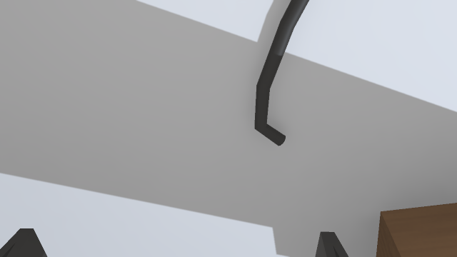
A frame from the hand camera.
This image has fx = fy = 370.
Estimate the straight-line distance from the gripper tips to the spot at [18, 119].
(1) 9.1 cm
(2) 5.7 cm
(2) 5.7 cm
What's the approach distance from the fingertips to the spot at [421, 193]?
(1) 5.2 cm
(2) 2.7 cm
(2) 2.7 cm
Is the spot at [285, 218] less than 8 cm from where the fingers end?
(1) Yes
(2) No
(1) Yes
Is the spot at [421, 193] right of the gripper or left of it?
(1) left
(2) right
(2) right
